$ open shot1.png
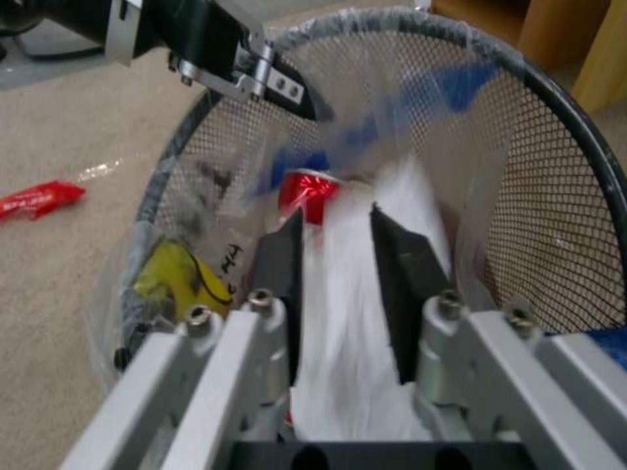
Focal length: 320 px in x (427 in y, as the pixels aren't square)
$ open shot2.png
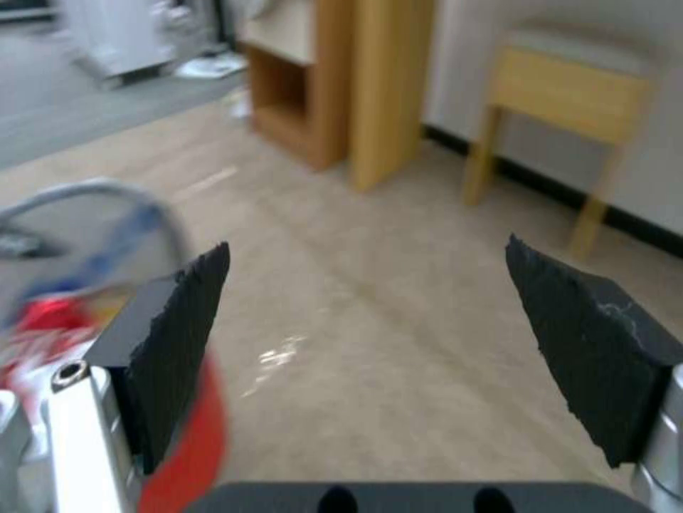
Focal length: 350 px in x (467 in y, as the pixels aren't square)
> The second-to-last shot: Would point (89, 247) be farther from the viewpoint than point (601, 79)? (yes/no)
no
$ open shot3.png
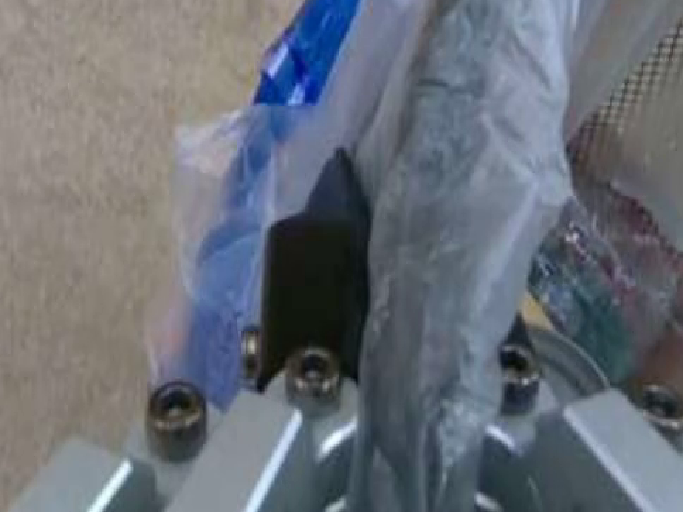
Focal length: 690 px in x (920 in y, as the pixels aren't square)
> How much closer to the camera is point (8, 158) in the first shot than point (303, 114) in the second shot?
590 mm
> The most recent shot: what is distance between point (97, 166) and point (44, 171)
about 36 mm
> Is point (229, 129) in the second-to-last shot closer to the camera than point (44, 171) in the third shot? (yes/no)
no
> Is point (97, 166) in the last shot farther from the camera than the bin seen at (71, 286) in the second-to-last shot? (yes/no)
yes
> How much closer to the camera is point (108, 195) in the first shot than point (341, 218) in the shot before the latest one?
340 mm
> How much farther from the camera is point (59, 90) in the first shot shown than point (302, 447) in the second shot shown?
401 mm
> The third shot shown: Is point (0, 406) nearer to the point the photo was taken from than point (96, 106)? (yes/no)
yes
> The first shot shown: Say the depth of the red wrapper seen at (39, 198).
about 689 mm
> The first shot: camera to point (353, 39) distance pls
about 236 mm
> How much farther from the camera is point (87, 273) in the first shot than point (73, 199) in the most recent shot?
158 mm
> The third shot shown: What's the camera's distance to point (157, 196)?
about 492 mm
